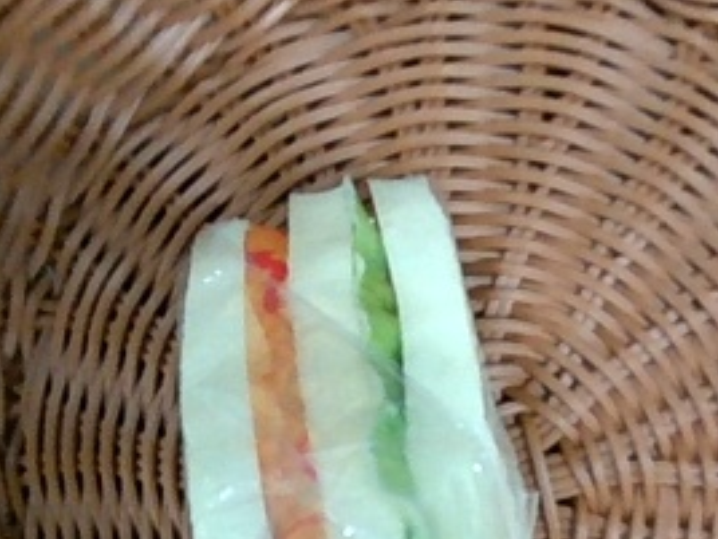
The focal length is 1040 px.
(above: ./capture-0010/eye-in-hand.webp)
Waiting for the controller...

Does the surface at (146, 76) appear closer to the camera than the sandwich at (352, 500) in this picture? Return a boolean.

false

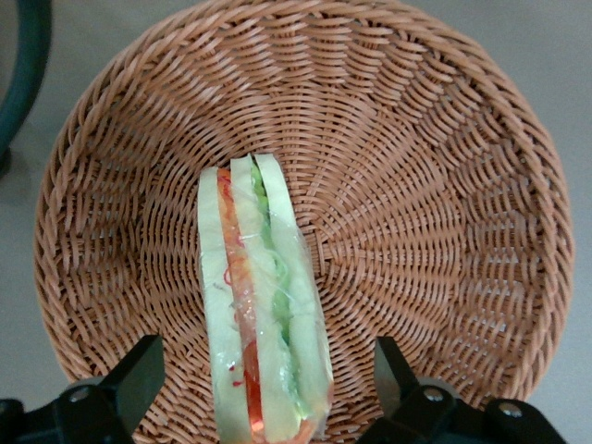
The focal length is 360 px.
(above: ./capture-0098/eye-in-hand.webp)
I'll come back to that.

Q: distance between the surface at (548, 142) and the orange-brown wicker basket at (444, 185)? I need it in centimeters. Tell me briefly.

About 6.1 cm apart.

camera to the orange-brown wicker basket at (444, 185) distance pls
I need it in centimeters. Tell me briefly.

It's roughly 22.9 cm from the lens.

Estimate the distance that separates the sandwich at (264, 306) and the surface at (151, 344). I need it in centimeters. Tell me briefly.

That's roughly 4.5 cm.

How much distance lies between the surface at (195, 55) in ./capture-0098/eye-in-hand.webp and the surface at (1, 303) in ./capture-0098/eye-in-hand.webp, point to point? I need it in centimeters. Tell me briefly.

Somewhere around 22.7 cm.

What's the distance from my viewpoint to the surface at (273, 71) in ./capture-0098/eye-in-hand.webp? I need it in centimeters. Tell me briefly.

That's 21.7 cm.

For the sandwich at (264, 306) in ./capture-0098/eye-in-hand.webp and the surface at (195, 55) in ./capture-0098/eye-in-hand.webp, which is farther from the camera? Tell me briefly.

The surface at (195, 55) in ./capture-0098/eye-in-hand.webp is further away.

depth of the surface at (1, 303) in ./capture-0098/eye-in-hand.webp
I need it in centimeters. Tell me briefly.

Around 25.8 cm.

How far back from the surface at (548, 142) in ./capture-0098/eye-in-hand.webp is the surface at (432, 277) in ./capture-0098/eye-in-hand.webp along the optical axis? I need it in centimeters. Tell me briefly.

Around 5.0 cm deeper.

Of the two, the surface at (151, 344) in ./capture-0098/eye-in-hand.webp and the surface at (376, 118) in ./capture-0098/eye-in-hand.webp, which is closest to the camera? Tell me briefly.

The surface at (151, 344) in ./capture-0098/eye-in-hand.webp, I think.

